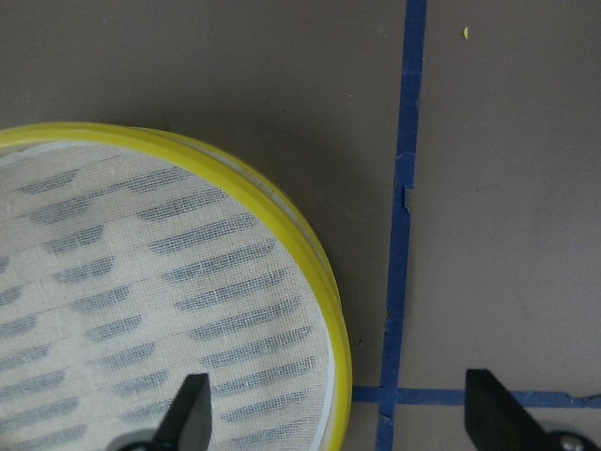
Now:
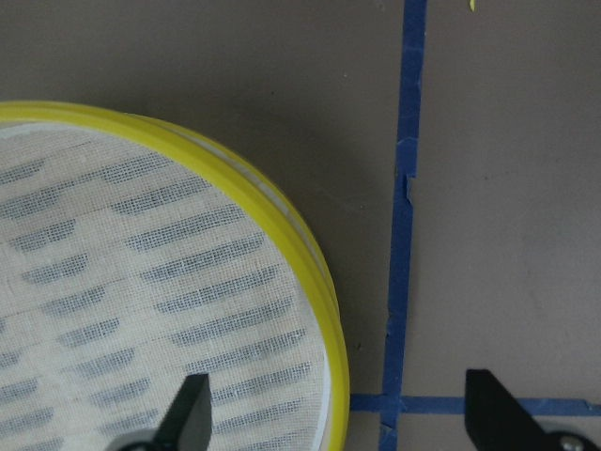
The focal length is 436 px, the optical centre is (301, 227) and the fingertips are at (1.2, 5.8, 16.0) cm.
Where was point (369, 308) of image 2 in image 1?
[369, 307]
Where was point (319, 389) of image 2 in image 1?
[323, 380]
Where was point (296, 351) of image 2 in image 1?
[302, 346]
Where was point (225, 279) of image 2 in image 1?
[239, 280]
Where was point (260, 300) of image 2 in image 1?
[271, 299]
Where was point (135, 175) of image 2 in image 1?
[160, 186]
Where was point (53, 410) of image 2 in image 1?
[79, 398]
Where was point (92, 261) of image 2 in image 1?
[118, 263]
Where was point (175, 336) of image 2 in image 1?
[192, 332]
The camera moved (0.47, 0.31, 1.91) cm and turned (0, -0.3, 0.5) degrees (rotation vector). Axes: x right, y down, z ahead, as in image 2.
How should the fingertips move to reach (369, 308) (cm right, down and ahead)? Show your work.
In image 1: (369, 307)
Lens distortion: small
Without the rotation = (369, 307) rotated by (0, 0.3, -0.5) degrees = (372, 306)
Shift in x = 372 - 369 = 3 px, too small to triangulate
Estimated depth ≈ 21.7 cm
Right of the camera = (x - centre x) × depth / focal length = (369 - 301) × 21.7 / 436 = 3.4 cm
Down from the camera = (y - centre y) × depth / focal length = (308 - 227) × 21.7 / 436 = 4.0 cm
From the fingertips = (right, down, depth) - fingertips = (3.4, 4.0, 21.7) - (1.2, 5.8, 16.0) = (2.2, -1.8, 5.7) cm
Would the fingertips close on that exact spot? no
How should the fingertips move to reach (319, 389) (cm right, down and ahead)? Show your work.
In image 1: (323, 380)
Lens distortion: small
Without the rotation = (323, 380) rotated by (0, 0.3, -0.5) degrees = (327, 380)
Shift in y = 380 - 389 = -9 px, too small to triangulate
Estimated depth ≈ 19.5 cm
Right of the camera = (x - centre x) × depth / focal length = (319 - 301) × 19.5 / 436 = 0.8 cm
Down from the camera = (y - centre y) × depth / focal length = (389 - 227) × 19.5 / 436 = 7.2 cm
From the fingertips = (right, down, depth) - fingertips = (0.8, 7.2, 19.5) - (1.2, 5.8, 16.0) = (-0.4, 1.4, 3.5) cm
Would the fingertips close on that exact spot? no
